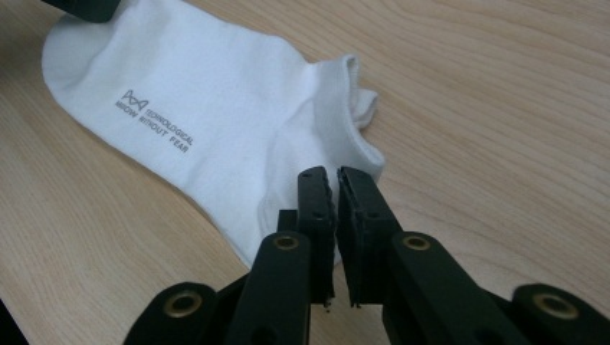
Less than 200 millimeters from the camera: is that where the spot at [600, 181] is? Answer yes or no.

Yes

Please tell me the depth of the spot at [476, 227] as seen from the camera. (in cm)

12 centimeters

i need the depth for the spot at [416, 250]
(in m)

0.07 meters

